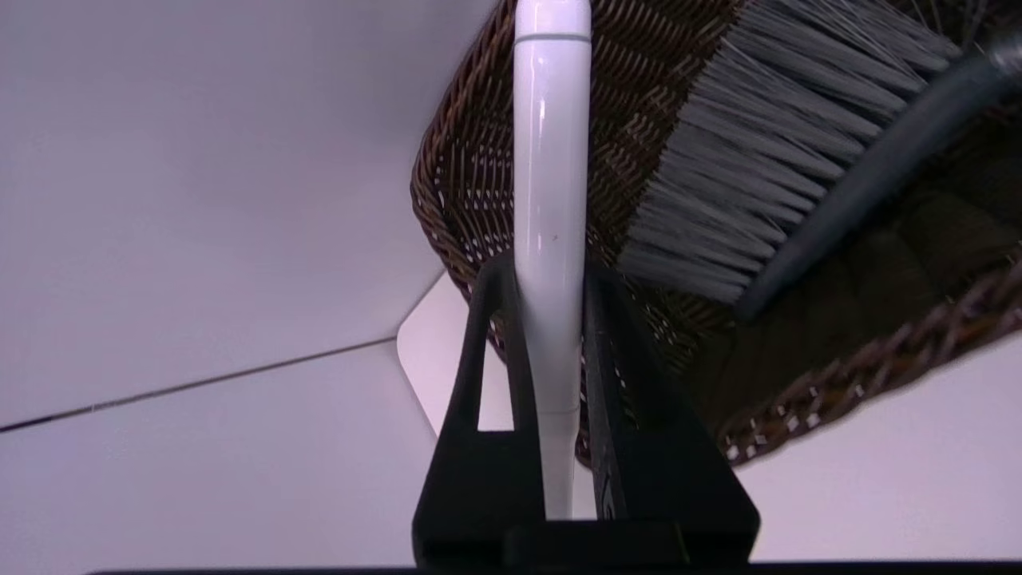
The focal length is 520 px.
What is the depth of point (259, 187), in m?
0.249
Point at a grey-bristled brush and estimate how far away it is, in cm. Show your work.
Location: (835, 93)
Edges: (723, 38), (869, 210)
Span in pixels = sqrt((869 - 723)^2 + (210 - 38)^2) = 226 px
True span ≈ 7.6 cm
Distance from the camera = focal length * true span / span in pixels = 520 * 7.6 / 226 = 17.5 cm
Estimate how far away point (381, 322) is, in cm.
46.1
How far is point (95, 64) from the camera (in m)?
0.167
